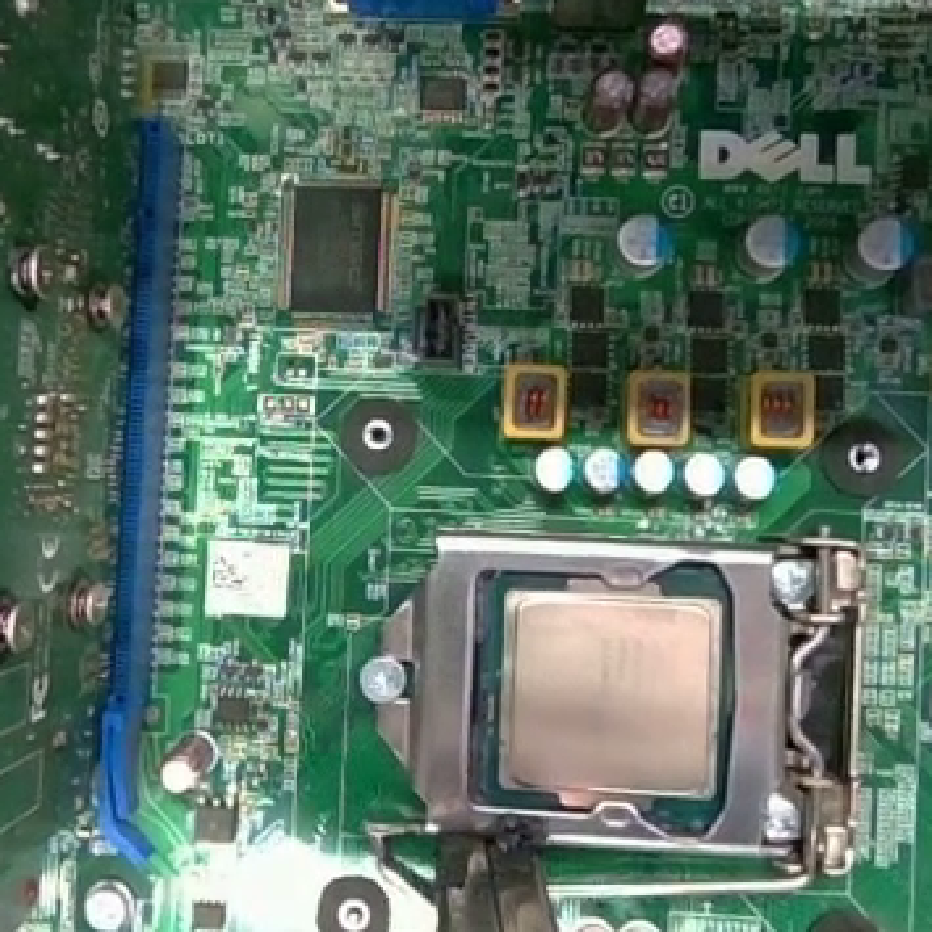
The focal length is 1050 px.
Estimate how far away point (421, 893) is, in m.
0.159
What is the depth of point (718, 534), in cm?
15.9
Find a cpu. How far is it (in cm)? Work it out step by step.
Location: (610, 694)
Endpoints: (502, 697), (720, 697)
Apparent span = 720 − 502 = 218 px
Actual span ≈ 3.3 cm
Depth = focal length × actual span / apparent span = 1050 × 3.3 / 218 = 15.9 cm
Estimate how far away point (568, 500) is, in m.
0.162
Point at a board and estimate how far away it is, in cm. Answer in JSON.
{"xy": [447, 203], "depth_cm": 16.6}
